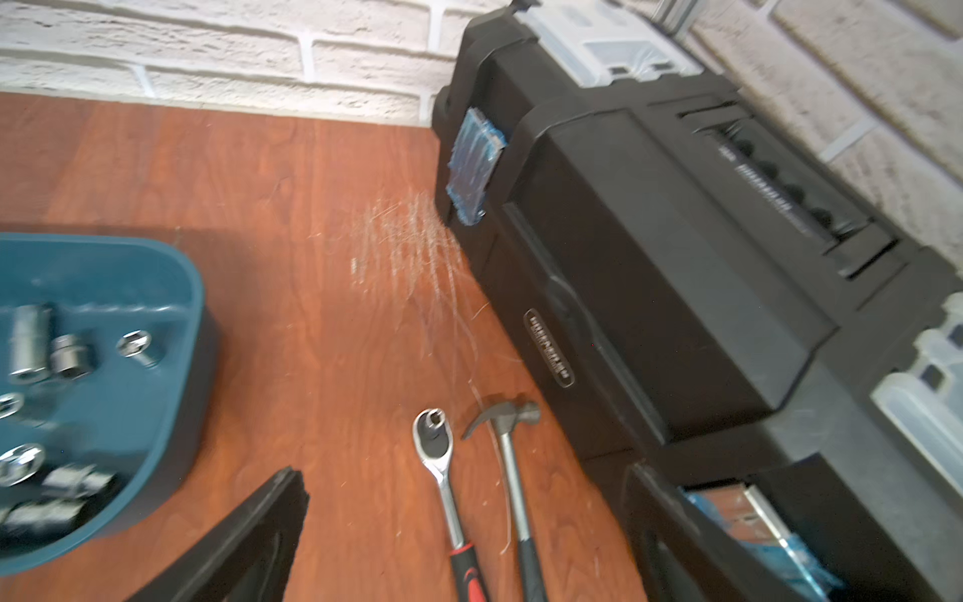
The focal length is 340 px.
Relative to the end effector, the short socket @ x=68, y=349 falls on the left.
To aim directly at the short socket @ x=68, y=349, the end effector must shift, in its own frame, down.
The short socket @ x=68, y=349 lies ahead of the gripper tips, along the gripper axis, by 12.0 cm.
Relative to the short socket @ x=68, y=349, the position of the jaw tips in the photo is lower.
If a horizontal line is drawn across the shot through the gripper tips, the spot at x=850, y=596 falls below it.
